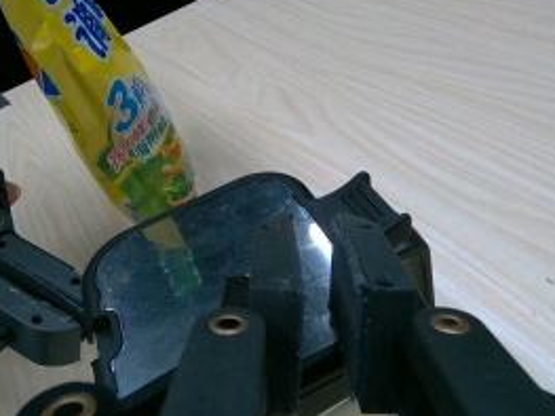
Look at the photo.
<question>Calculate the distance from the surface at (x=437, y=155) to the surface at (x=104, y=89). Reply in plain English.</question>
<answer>The Euclidean distance from the surface at (x=437, y=155) to the surface at (x=104, y=89) measures 7.3 in.</answer>
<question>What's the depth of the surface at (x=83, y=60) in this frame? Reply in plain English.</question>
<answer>Relative to the camera, the surface at (x=83, y=60) sits at a depth of 6.9 in.</answer>
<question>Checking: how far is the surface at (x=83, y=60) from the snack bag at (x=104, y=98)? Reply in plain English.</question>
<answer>From the surface at (x=83, y=60) to the snack bag at (x=104, y=98) it is 0.6 in.</answer>
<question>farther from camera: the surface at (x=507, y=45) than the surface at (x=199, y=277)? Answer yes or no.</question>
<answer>Yes</answer>
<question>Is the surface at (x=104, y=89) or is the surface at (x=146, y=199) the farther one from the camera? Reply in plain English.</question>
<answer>Ranking the surface at (x=104, y=89) and the surface at (x=146, y=199) by depth, the farther comes out as the surface at (x=146, y=199).</answer>
